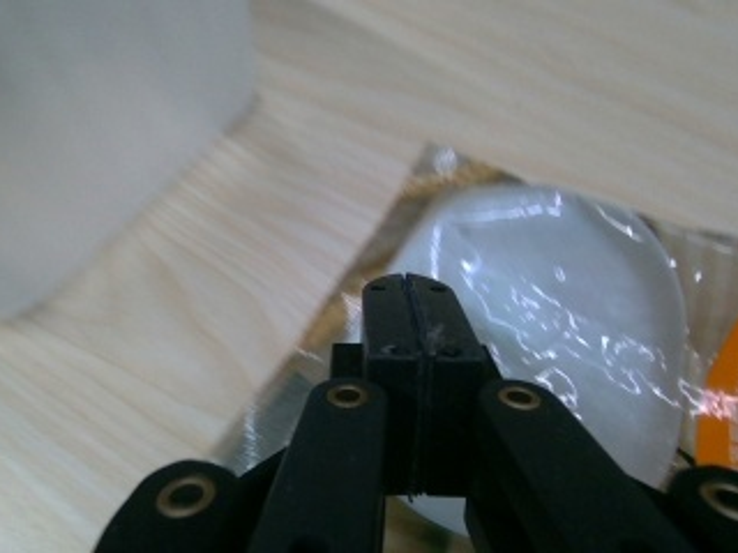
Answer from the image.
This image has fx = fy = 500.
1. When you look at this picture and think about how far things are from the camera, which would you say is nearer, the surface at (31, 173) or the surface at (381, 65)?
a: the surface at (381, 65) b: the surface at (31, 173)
b
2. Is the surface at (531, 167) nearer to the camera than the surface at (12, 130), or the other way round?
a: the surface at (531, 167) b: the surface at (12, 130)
b
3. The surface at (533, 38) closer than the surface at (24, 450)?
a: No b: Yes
a
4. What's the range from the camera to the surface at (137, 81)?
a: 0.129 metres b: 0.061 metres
a
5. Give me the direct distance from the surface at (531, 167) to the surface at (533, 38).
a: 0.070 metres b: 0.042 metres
a
